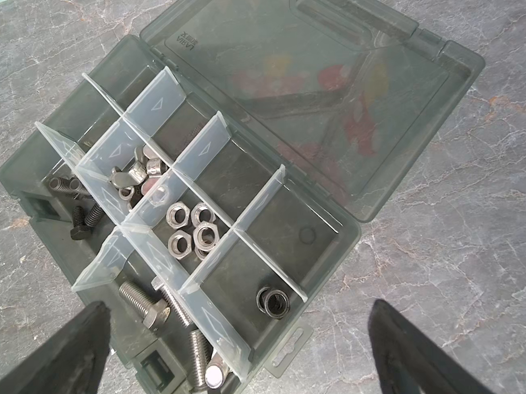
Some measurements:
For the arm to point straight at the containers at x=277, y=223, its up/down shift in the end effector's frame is 3.0 inches down.
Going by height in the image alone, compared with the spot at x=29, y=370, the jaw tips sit higher.
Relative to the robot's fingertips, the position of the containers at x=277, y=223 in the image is higher.
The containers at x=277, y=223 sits 6.7 inches from the gripper's fingertips.
